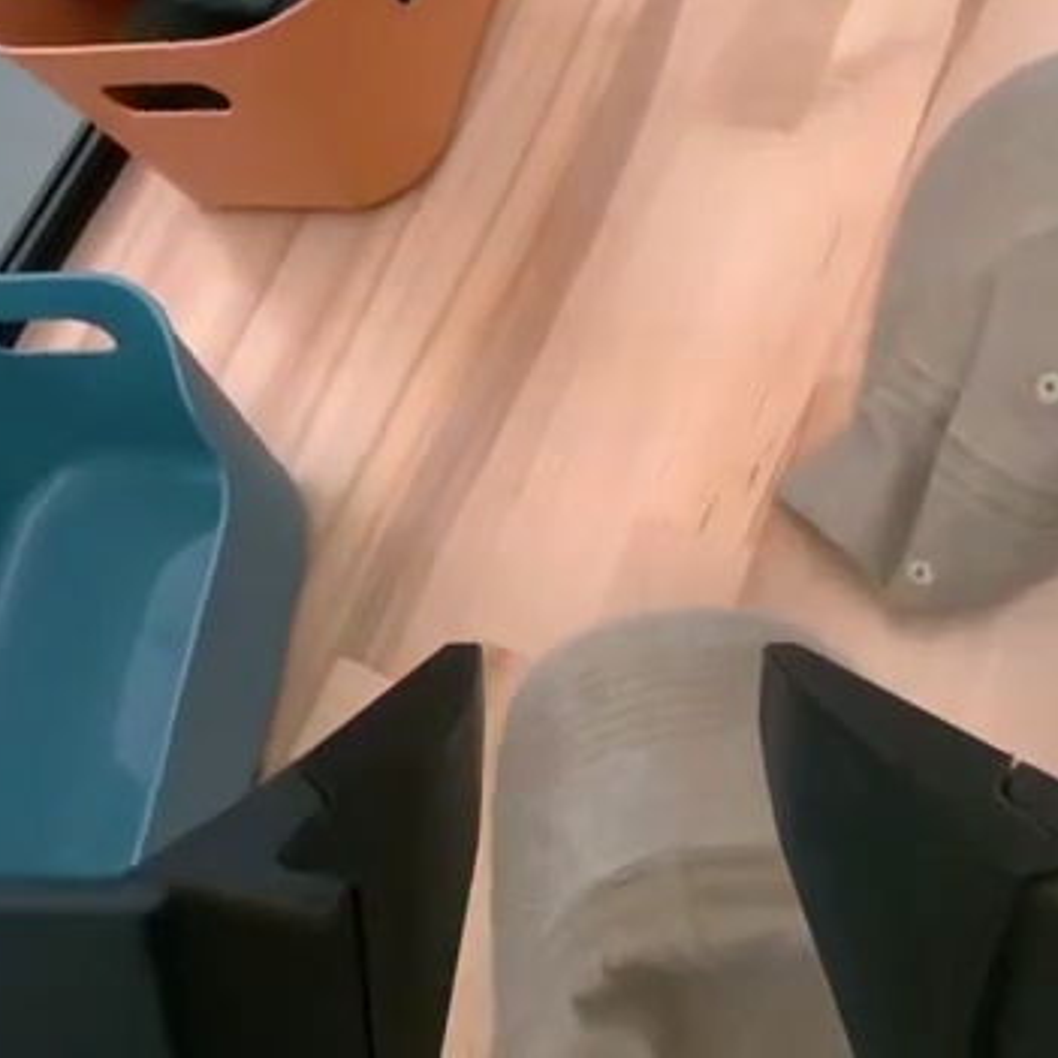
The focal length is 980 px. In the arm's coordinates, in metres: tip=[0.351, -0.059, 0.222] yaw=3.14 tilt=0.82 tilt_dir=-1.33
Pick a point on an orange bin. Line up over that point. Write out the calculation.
Orange bin: at (293, 113)
Spot straight below the gripper: (739, 865)
Gap right in the image ≈ -0.144 m
Gap up in the image ≈ 0.280 m
Image right, in the arm's axes = (cos(yaw), sin(yaw)) = (cos(3.14), sin(3.14)) = (-1.000, 0.002)
Image up, in the arm's axes = (-sin(yaw), cos(yaw)) = (-0.002, -1.000)
Move = gap right · image right + gap up · image up = -0.144 · (-1.000, 0.002) + 0.280 · (-0.002, -1.000) = (0.143, -0.280) m
Goal = tip + move = (0.351, -0.059) + (0.143, -0.280) = (0.494, -0.339) m
Distance to move = √(0.143² + (-0.280)²) = 0.314 m
Lined up already (within 0.02 m)? 0.314 ≥ 0.02, so no
